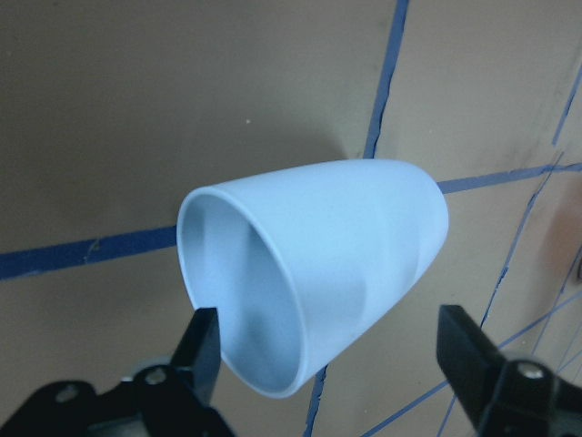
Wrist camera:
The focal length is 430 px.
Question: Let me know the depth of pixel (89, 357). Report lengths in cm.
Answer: 18 centimetres

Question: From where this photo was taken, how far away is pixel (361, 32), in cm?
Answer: 20 centimetres

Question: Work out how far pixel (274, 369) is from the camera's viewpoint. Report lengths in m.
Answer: 0.16 metres

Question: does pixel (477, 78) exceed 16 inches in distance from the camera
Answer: No

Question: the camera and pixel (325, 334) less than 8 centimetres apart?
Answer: No

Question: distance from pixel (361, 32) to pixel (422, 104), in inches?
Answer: 3 inches

